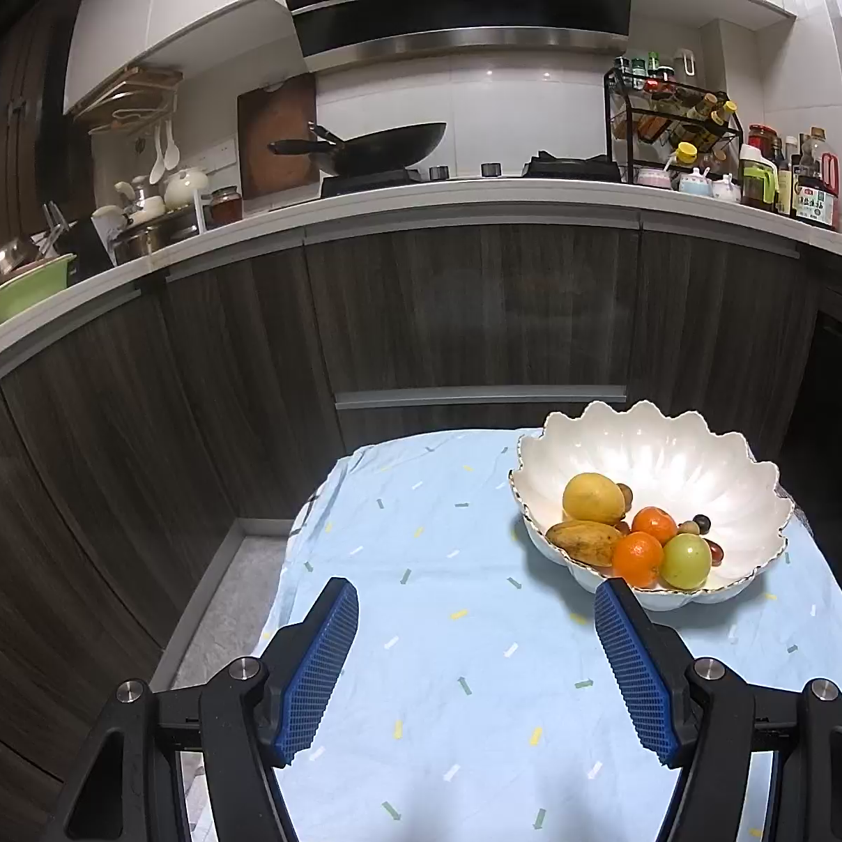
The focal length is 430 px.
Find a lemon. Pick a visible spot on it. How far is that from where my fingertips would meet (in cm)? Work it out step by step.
Where the fingertips would meet: pixel (475, 586), depth ≈ 13.1 cm
Lemon: pixel (594, 498), depth ≈ 38.1 cm
Ahead = object depth − fingertip depth = 38.1 − 13.1 = 25.0 cm
Right of the fingertips ≈ 10.9 cm
Down from the fingertips ≈ -1.3 cm
Distance = √(ahead² + right² + down²) = √(25.0² + 10.9² + (-1.3)²) = 27.3 cm
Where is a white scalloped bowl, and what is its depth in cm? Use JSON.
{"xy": [680, 467], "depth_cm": 46.3}
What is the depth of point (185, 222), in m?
0.874
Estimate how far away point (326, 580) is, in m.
0.372
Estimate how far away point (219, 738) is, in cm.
5.3
